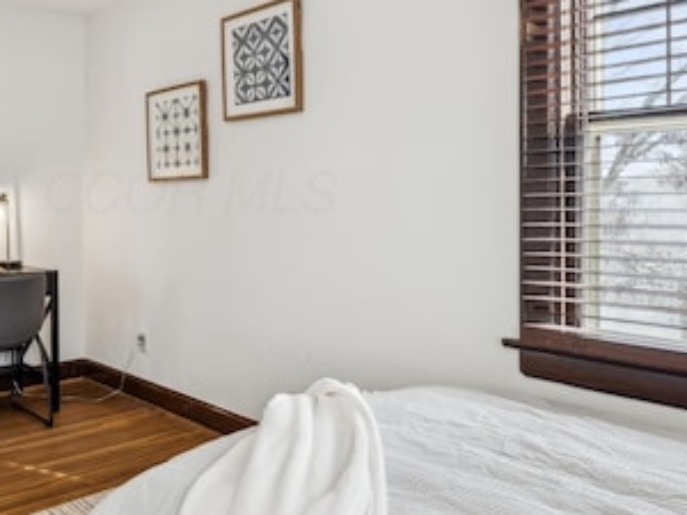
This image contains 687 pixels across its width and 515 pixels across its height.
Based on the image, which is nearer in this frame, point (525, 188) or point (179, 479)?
point (179, 479)

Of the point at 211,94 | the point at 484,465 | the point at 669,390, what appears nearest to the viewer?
the point at 484,465

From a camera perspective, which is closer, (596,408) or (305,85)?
(596,408)

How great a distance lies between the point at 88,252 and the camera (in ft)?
13.4

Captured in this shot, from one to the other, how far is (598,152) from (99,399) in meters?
2.83

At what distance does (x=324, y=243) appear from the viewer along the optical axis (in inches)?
111

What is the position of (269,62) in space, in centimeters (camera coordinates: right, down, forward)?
(-33, -85, 295)

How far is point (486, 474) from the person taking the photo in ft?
4.92

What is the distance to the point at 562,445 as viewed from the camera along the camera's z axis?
1702 millimetres

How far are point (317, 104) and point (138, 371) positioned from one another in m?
1.91

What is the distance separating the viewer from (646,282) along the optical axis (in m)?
2.13

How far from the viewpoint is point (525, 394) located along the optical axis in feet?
7.58

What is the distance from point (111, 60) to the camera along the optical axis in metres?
3.84

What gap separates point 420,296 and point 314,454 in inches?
51.5

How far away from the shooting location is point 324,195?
2.81m

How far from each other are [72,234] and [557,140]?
2957 millimetres

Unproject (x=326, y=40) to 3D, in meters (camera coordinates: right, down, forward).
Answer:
(-0.08, -0.87, 2.74)

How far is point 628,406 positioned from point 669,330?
23 cm

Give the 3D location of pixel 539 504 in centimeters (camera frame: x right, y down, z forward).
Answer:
(32, 43, 138)

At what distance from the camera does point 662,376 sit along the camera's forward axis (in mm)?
2064

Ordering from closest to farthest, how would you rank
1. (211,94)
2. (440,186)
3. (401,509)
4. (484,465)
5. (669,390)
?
(401,509) → (484,465) → (669,390) → (440,186) → (211,94)

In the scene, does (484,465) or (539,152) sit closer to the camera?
(484,465)

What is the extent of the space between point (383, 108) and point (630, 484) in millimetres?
1492
